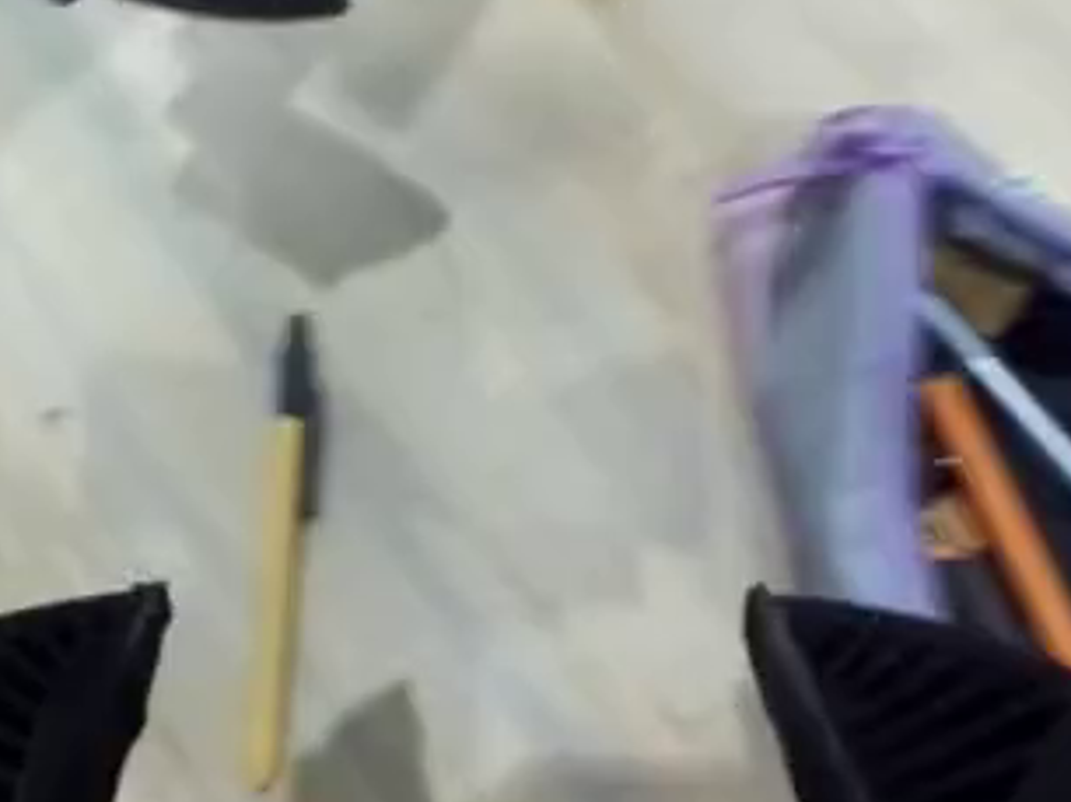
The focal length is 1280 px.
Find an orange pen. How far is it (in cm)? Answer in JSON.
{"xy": [999, 520], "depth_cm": 34.5}
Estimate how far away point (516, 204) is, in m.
0.410
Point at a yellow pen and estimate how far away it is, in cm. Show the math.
Pixel: (281, 562)
Edges: (268, 790), (302, 315)
Size in pixels = √((302 - 268)² + (790 - 315)²) = 476 px
Real size ≈ 15.0 cm
Depth = focal length × real size / size in pixels = 1280 × 15.0 / 476 = 40.3 cm
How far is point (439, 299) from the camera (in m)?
0.409
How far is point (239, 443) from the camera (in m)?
0.411
